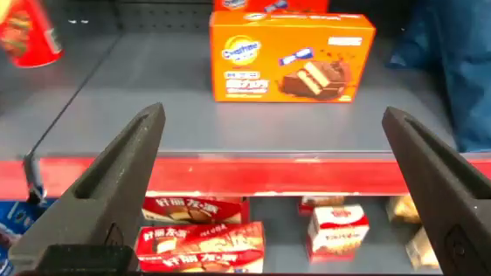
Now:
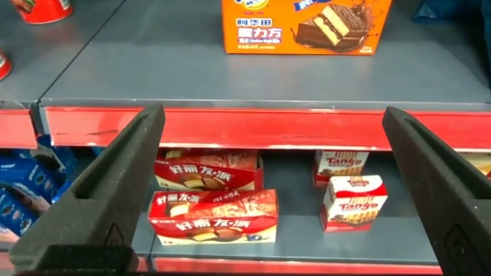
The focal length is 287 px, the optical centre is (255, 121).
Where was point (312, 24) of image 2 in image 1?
[295, 76]
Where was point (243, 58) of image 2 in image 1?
[232, 106]
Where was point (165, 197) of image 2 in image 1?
[152, 233]
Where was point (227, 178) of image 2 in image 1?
[214, 210]
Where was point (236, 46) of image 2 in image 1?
[225, 95]
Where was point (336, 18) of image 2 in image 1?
[317, 72]
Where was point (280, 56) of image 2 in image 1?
[267, 103]
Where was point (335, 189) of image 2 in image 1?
[318, 220]
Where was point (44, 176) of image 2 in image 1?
[24, 213]
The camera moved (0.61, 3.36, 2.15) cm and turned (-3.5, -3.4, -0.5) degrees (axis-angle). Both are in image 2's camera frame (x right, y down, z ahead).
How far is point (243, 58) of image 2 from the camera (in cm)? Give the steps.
Same point in image 1: (232, 106)
Lens distortion: small
Corrected for the turn = (232, 106) rotated by (3.5, 3.4, 0.5) degrees = (249, 88)
Shift in y = 88 − 58 = 30 px
Pixels from centre = 88 − 121 = -33 px
Depth = (focal length × move down − pixels from centre × move ahead) ÷ shift = (287 × 3.36 − (-33) × 2.15) ÷ 30 = (964.32 − (-70.95)) ÷ 30 = 1035.27 ÷ 30 = 34.5 cm
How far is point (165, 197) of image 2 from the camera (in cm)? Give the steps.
Same point in image 1: (152, 233)
Lens distortion: small
Corrected for the turn = (152, 233) rotated by (3.5, 3.4, 0.5) degrees = (172, 211)
Shift in y = 211 − 197 = 14 px
Pixels from centre = 211 − 121 = 90 px
Depth = (focal length × move down − pixels from centre × move ahead) ÷ shift = (287 × 3.36 − 90 × 2.15) ÷ 14 = (964.32 − 193.5) ÷ 14 = 770.82 ÷ 14 = 55.1 cm
